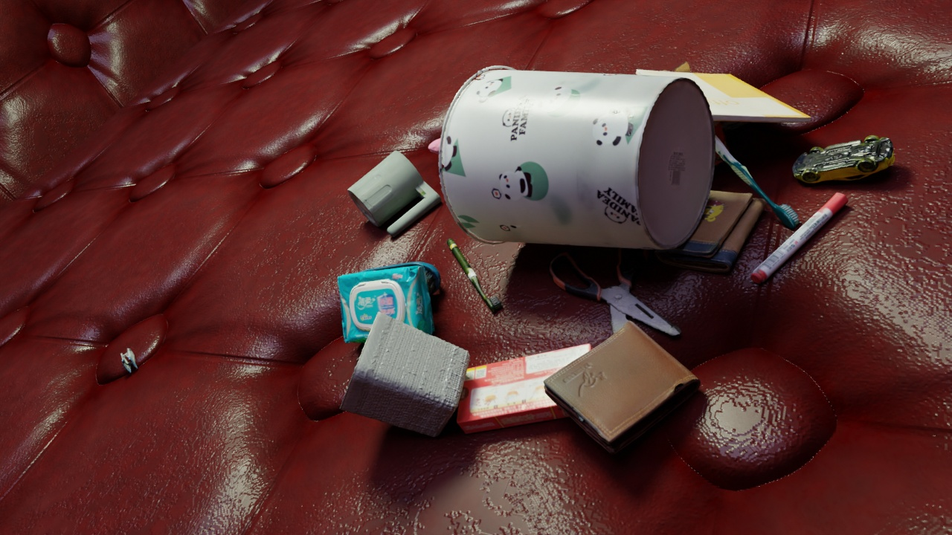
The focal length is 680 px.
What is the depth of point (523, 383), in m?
0.724
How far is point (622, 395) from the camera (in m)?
0.652
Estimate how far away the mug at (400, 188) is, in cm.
111.4
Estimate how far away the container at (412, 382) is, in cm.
74.8
